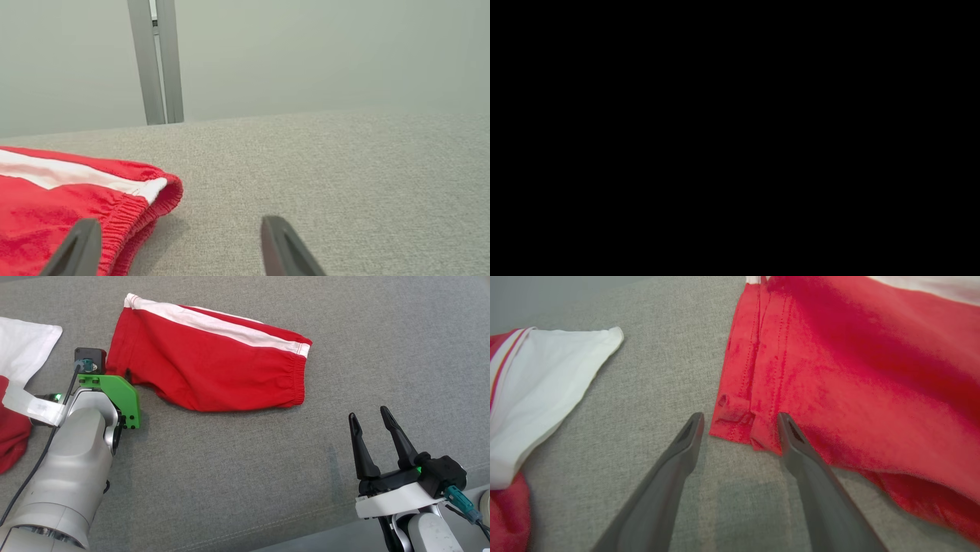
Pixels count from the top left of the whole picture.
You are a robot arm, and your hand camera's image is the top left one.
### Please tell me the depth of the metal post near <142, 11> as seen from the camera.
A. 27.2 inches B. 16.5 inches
A. 27.2 inches

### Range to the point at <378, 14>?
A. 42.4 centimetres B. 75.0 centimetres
B. 75.0 centimetres

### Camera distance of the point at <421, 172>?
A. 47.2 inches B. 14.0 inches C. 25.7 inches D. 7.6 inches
B. 14.0 inches

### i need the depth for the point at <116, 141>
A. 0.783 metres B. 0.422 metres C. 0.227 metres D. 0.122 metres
B. 0.422 metres

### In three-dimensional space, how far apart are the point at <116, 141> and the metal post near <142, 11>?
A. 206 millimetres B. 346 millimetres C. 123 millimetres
B. 346 millimetres

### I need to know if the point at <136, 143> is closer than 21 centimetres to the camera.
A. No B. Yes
A. No

